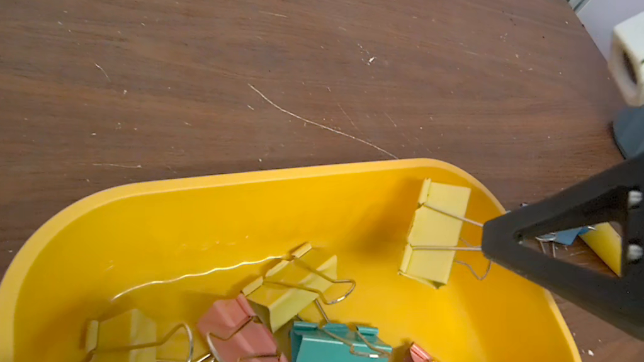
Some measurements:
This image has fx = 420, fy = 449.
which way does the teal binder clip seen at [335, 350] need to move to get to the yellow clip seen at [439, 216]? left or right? right
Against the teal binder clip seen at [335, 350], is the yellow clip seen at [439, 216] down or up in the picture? up
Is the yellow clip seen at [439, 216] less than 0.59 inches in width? no
